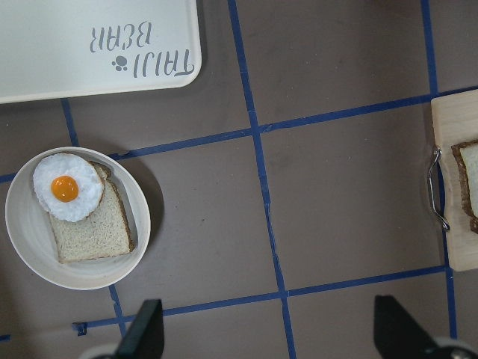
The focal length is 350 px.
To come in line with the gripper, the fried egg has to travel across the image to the right.
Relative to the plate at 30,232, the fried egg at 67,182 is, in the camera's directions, 2.7 in to the right, 2.7 in up and 1.3 in back.
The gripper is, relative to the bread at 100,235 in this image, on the right.
